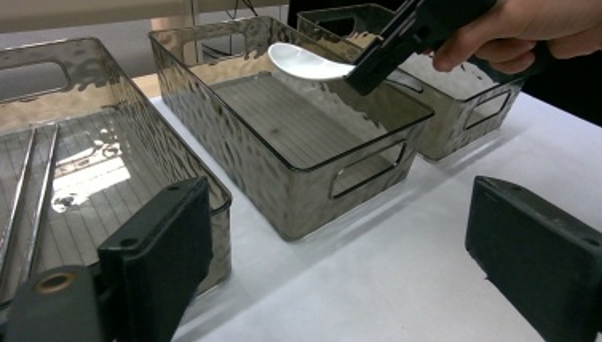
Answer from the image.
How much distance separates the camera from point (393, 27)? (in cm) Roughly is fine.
Depth: 29 centimetres.
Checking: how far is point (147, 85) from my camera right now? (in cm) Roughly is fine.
I'd say 43 centimetres.
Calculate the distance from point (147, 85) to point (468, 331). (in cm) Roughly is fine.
Just about 42 centimetres.
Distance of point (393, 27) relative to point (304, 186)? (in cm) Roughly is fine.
Just about 16 centimetres.
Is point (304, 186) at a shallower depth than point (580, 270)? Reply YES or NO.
NO
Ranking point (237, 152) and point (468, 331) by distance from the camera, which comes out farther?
That's point (237, 152).
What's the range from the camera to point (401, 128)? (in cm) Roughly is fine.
Close to 27 centimetres.
